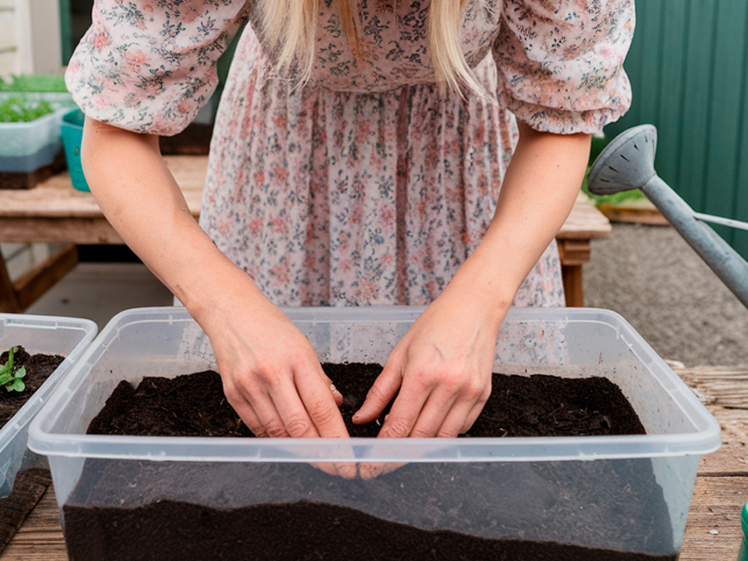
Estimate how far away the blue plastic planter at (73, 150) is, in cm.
213.5
